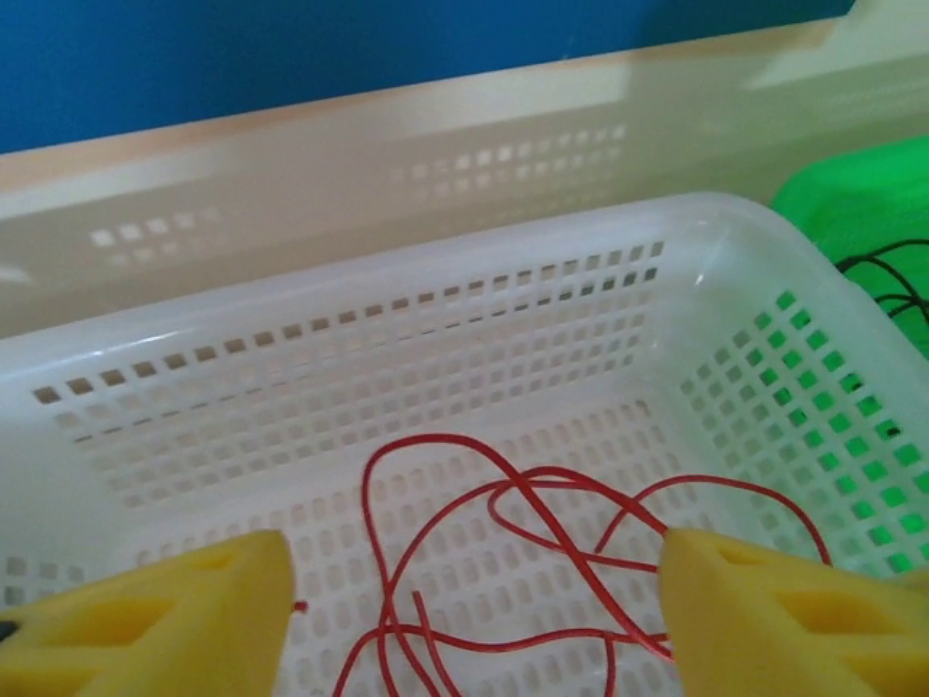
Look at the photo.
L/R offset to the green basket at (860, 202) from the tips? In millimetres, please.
right: 201

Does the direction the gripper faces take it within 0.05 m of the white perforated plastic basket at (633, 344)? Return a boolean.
False

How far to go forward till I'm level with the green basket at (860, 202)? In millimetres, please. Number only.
229

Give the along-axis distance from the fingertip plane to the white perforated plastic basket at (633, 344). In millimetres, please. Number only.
192

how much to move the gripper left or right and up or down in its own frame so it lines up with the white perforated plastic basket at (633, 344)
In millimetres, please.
right: 82 / down: 52

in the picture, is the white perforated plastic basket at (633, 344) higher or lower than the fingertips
Higher

